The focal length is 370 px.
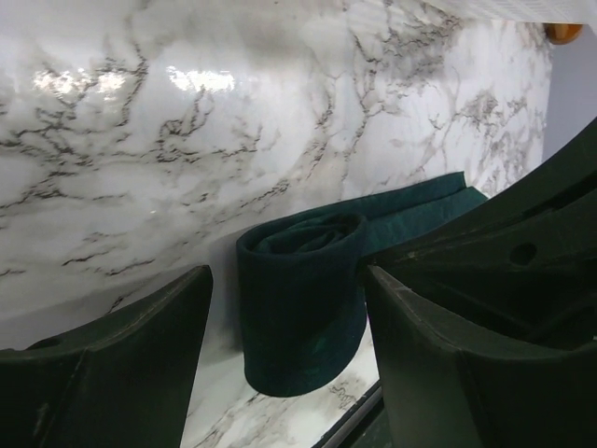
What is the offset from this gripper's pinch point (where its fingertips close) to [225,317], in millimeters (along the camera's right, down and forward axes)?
(-28, 22, 17)

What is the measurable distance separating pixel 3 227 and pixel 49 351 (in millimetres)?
57

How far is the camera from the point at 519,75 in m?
0.464

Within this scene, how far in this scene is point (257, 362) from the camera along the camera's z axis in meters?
0.152

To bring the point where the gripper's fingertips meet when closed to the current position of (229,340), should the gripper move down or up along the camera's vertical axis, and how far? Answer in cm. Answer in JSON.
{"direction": "down", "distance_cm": 3.3}

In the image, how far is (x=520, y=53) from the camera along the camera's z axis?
454 mm

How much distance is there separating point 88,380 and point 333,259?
0.324 ft

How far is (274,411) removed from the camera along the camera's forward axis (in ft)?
0.660

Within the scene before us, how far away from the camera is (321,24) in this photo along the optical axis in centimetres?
18.3

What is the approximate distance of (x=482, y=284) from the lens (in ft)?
0.508

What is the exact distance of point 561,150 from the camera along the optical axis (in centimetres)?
13.0

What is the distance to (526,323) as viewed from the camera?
15.1cm

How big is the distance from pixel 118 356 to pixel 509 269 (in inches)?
4.99

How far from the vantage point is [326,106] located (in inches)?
7.70

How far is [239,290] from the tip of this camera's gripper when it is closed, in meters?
0.024

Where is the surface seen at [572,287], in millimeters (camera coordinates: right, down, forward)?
(98, 21, 130)

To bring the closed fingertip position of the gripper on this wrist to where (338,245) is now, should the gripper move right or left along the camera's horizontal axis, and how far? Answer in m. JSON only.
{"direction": "right", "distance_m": 0.022}

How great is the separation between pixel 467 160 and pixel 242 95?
0.946ft

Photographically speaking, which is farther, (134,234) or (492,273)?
(492,273)

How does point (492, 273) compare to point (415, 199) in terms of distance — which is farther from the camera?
point (415, 199)

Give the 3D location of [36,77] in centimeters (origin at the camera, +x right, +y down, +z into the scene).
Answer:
(-7.5, -4.3, 10.2)

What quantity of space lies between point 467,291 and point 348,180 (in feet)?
0.310

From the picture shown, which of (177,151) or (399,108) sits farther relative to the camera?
(399,108)

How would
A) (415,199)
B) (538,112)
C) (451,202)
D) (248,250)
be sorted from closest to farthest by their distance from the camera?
(248,250) → (415,199) → (451,202) → (538,112)

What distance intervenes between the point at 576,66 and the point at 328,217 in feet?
2.271

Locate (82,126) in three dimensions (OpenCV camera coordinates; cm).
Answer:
(-6.8, -3.2, 11.2)

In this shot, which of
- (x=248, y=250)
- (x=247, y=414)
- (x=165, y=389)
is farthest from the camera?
(x=247, y=414)
